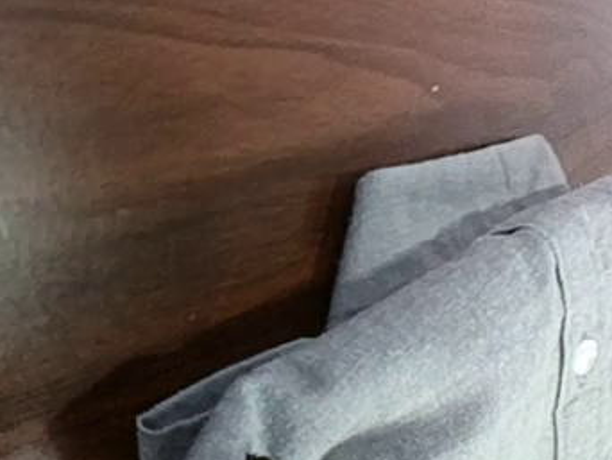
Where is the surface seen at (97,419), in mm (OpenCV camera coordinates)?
(-42, 40, 115)

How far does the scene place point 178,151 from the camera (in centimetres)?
13.0

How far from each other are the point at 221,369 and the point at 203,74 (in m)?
0.069

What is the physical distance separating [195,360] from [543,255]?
0.112 m

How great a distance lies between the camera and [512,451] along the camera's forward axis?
0.568 feet

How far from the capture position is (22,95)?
104 millimetres

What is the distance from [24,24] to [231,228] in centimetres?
6.6

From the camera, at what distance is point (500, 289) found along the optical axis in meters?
0.163

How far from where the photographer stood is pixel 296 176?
6.13 inches

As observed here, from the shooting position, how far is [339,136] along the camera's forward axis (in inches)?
6.60

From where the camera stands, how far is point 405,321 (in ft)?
0.456

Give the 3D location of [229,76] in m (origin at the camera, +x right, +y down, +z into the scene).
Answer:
(-0.018, -0.037, 0.141)

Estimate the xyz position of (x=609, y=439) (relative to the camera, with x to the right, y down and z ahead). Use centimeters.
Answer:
(14.3, 9.9, 24.9)

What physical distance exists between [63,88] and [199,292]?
54mm

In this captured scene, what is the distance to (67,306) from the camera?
11.1 centimetres

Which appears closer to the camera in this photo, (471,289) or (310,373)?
(310,373)

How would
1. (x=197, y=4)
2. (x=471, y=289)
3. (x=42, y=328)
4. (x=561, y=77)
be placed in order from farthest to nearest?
(x=561, y=77) → (x=471, y=289) → (x=197, y=4) → (x=42, y=328)

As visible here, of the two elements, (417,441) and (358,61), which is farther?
(358,61)

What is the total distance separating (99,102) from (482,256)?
0.359 feet

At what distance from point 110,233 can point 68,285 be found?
1.4 centimetres

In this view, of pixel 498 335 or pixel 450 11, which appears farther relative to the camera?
pixel 450 11

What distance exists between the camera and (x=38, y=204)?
10.7cm

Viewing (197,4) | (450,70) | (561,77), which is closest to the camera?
(197,4)
